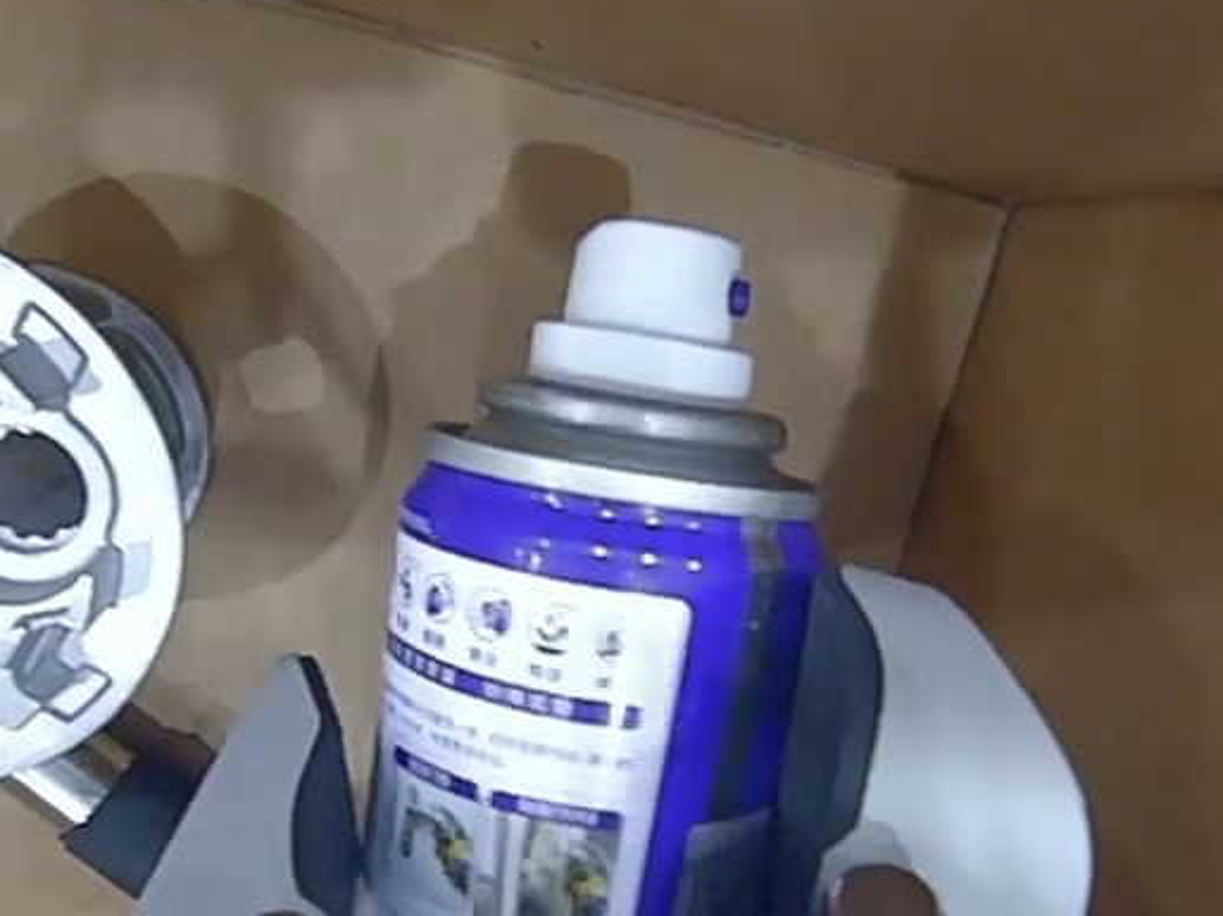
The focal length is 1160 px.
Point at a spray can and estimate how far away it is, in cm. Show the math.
Position in the image: (607, 555)
Edge pixels: (379, 743), (770, 811)
Apparent size = sqrt((770 - 379)^2 + (811 - 743)^2) = 397 px
Actual size: about 3.8 cm
Distance = focal length * actual size / apparent size = 1160 * 3.8 / 397 = 11.1 cm
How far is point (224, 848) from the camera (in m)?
0.101
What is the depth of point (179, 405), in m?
0.132
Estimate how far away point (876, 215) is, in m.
0.163
